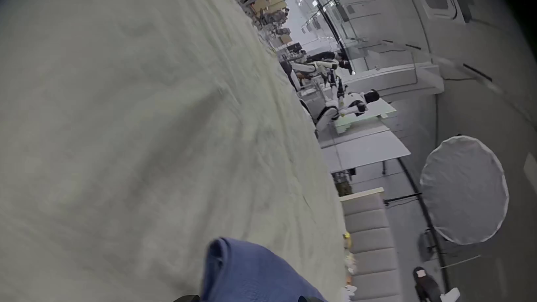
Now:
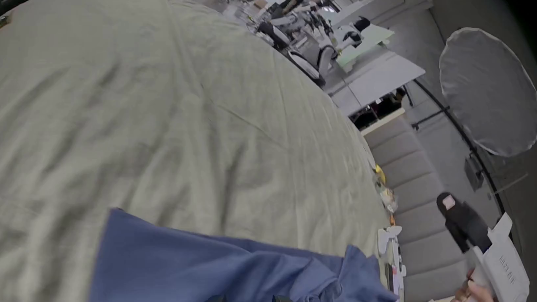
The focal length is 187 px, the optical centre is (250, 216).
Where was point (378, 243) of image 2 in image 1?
[340, 298]
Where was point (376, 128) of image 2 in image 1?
[353, 198]
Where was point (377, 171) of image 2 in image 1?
[346, 236]
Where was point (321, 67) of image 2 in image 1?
[319, 123]
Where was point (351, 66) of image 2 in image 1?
[344, 129]
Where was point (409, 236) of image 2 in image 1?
[360, 295]
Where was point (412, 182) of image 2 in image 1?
[372, 252]
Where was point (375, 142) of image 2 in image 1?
[349, 211]
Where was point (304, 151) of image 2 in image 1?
[319, 228]
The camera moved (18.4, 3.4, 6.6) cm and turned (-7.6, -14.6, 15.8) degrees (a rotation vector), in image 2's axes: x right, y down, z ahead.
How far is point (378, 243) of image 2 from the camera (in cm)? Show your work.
In image 1: (340, 298)
Lens distortion: too large to triangulate
Estimated depth ≈ 50.8 cm
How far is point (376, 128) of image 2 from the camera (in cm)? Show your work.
In image 1: (353, 198)
Lens distortion: too large to triangulate
Estimated depth ≈ 100.3 cm
